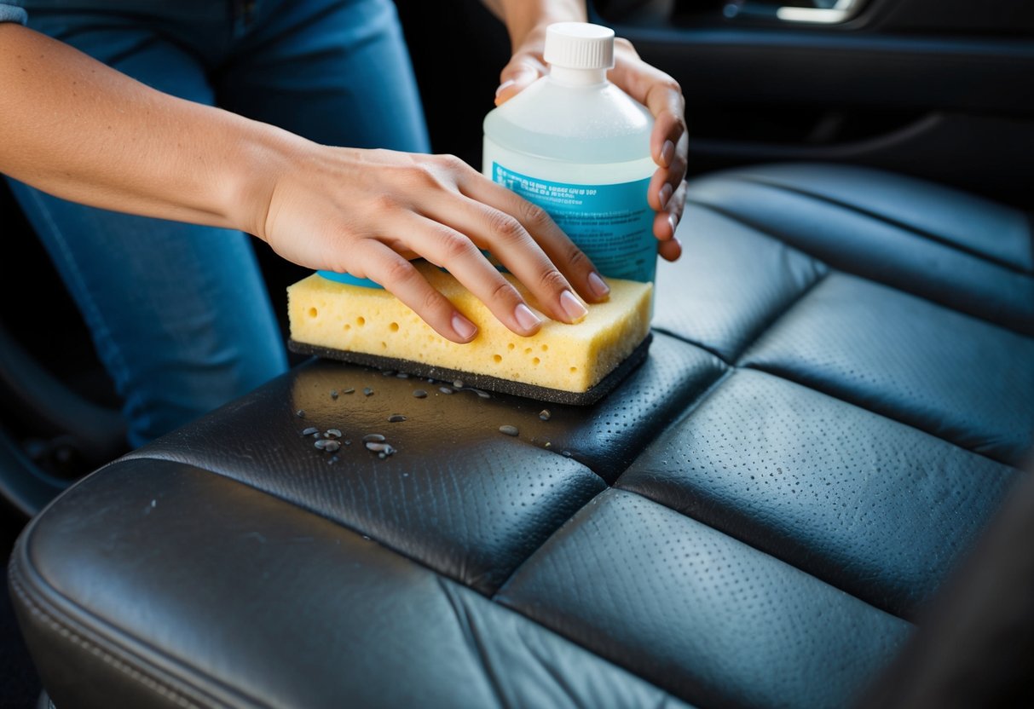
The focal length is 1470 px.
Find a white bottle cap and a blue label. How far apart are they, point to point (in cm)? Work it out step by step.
White bottle cap: pixel (579, 45), depth ≈ 76.7 cm
Blue label: pixel (597, 220), depth ≈ 79.2 cm
Gap in the image plane ≈ 9.0 cm
Depth gap = 79.2 - 76.7 = 2.5 cm
Distance = √(gap in the image plane² + depth gap²) = √(9.0² + 2.5²) = 9.3 cm
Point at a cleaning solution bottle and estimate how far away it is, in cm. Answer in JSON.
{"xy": [581, 151], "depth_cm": 78.4}
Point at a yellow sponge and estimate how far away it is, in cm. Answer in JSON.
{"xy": [480, 358], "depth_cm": 78.3}
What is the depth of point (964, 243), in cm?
105.0
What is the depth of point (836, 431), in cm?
80.0
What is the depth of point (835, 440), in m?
0.792
